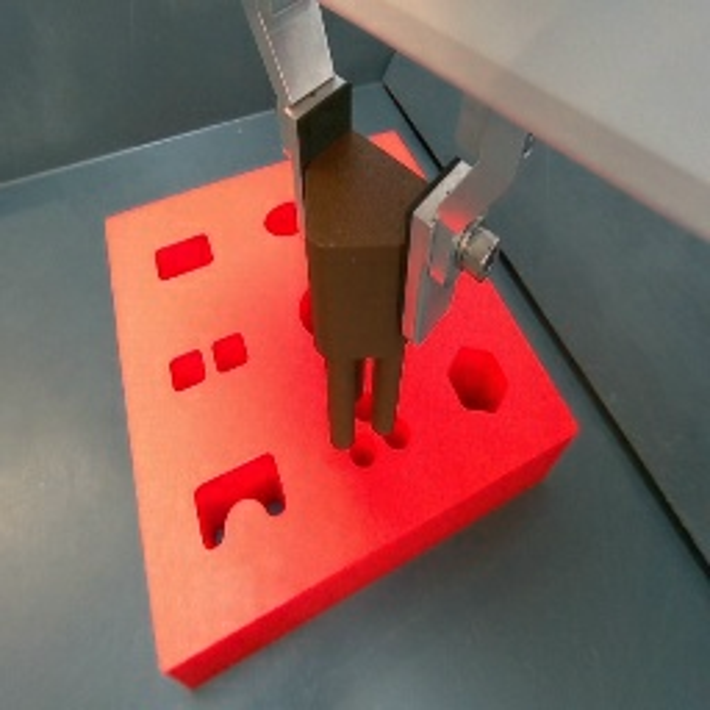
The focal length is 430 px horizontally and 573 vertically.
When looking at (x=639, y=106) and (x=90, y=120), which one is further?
(x=90, y=120)

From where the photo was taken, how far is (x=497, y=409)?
0.258 metres

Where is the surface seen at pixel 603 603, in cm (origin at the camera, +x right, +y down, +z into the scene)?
(14.8, 10.8, 24.8)

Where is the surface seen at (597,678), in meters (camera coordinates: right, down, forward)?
(0.135, 0.130, 0.230)

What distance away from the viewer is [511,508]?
271 millimetres

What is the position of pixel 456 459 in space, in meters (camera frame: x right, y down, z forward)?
(0.058, 0.042, 0.230)

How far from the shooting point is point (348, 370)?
164 mm

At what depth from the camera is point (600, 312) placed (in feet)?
1.001

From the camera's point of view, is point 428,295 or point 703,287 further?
point 703,287

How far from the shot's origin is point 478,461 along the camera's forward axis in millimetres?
230

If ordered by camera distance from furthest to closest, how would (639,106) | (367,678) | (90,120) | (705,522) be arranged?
(90,120)
(705,522)
(367,678)
(639,106)

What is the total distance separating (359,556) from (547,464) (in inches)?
4.96

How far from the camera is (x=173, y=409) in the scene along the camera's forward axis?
0.235 meters

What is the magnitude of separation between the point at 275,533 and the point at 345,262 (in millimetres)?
125

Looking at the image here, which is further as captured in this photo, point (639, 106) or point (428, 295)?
point (428, 295)

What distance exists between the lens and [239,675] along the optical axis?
224 millimetres

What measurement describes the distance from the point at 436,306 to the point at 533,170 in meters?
0.267

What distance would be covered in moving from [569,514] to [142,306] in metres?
0.284

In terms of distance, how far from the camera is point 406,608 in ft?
0.795

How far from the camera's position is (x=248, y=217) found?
0.999 ft

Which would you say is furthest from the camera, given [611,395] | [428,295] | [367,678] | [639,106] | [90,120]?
[90,120]

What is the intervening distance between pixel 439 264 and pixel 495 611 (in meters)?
0.191

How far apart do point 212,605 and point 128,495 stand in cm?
10.5
